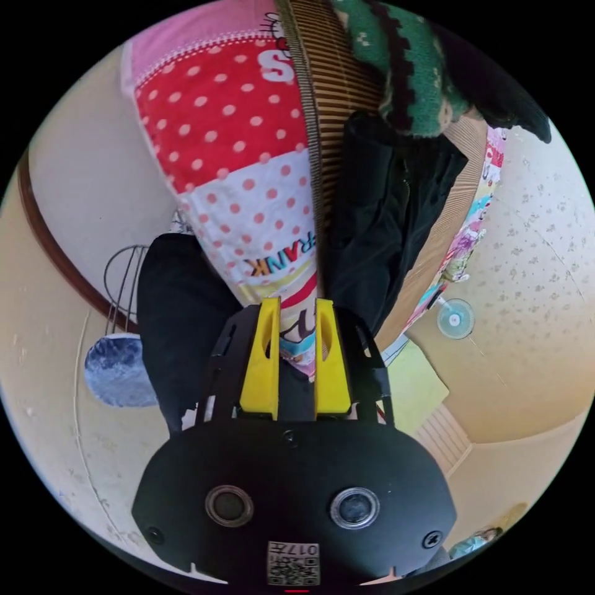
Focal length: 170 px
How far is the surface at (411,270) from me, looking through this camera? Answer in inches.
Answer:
16.6 in
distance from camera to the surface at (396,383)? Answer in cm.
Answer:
171.4 cm
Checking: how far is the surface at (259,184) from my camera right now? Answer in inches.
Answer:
4.6 in
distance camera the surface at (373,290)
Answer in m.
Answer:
0.306 m
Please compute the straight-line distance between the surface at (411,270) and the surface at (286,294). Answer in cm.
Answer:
39.1 cm
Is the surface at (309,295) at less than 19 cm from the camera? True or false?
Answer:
false
